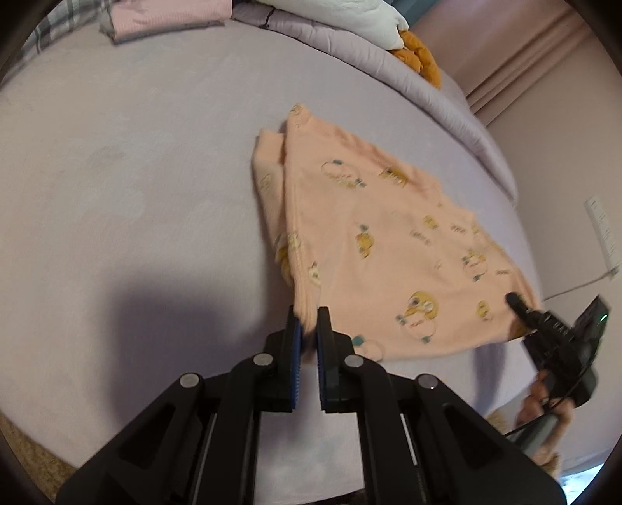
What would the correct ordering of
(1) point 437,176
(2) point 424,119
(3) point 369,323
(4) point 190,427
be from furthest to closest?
1. (2) point 424,119
2. (1) point 437,176
3. (3) point 369,323
4. (4) point 190,427

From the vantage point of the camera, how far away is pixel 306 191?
0.176 m

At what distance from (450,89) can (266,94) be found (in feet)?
3.521

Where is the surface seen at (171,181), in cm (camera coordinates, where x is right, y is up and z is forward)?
(-9.9, 5.1, 14.0)

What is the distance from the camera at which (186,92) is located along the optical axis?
176 mm

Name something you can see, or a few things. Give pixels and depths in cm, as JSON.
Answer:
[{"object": "lilac bed", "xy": [135, 175], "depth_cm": 12.7}, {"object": "bedsheet", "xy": [155, 194], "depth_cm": 13.1}, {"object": "peach printed garment", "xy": [373, 241], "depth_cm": 18.5}]

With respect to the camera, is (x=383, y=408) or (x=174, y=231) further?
(x=174, y=231)

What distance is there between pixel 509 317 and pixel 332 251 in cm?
21.7

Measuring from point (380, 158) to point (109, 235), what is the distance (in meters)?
0.263

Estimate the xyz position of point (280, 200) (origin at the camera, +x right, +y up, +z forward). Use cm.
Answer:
(-2.2, 3.7, 15.9)

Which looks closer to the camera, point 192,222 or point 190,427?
point 190,427

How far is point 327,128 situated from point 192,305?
215 mm

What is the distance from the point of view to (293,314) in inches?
4.18

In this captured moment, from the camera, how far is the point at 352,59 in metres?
0.411

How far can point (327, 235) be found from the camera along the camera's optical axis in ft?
0.539

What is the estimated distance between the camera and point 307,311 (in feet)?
0.355

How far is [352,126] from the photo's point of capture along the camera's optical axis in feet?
0.914

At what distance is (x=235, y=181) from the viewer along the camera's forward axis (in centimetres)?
16.4
